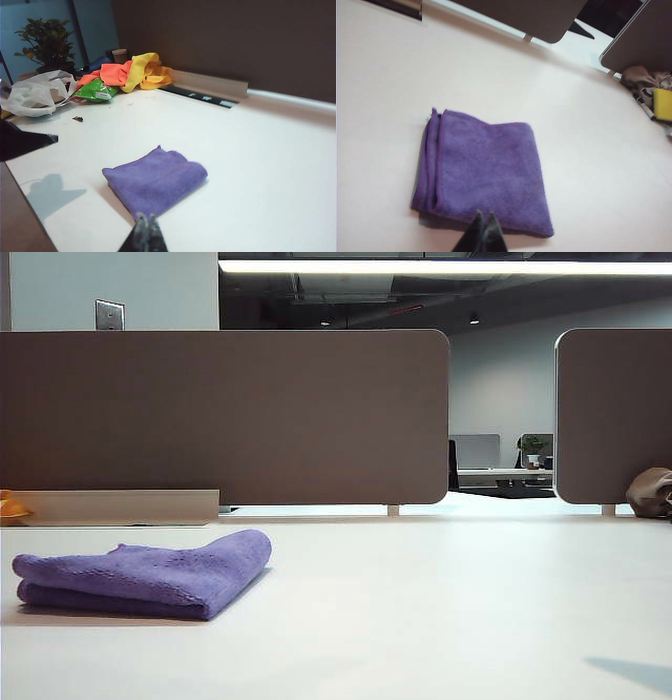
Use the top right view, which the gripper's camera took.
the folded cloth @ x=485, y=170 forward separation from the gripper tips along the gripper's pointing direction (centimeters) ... 14.6
